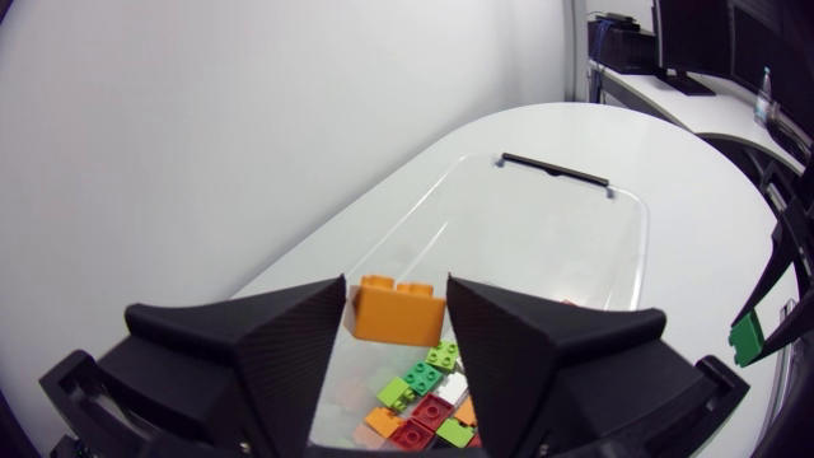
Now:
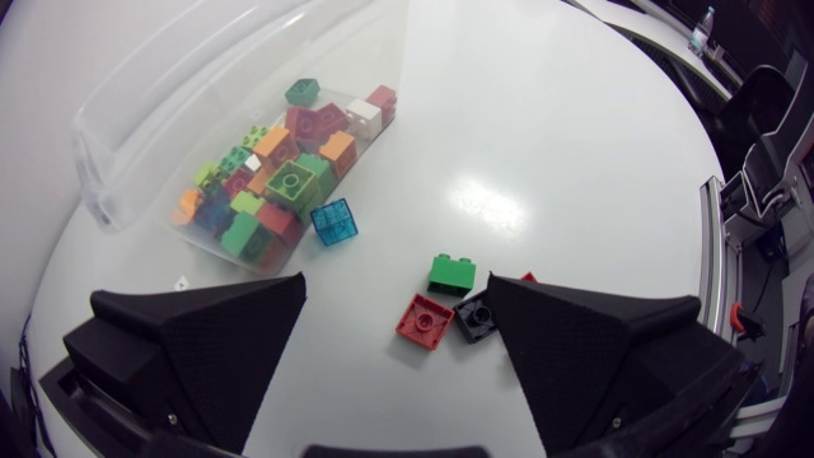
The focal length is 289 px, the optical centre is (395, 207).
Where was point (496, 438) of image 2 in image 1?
out of view
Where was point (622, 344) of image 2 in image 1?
on the gripper
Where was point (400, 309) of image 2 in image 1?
out of view
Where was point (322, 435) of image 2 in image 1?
out of view
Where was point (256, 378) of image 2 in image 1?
on the gripper
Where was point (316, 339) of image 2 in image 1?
out of view
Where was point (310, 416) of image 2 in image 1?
out of view
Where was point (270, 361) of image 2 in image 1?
on the gripper
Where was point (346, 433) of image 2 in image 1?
out of view
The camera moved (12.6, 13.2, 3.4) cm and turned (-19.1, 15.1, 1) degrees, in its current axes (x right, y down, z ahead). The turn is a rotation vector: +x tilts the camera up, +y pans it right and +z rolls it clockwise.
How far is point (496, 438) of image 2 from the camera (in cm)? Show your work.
Match in image 1: out of view, so can't triangulate
Estimated depth ~ 15.9 cm
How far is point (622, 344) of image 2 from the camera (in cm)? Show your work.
Match in image 1: it moves with the camera, so can't triangulate
Estimated depth ~ 3.7 cm
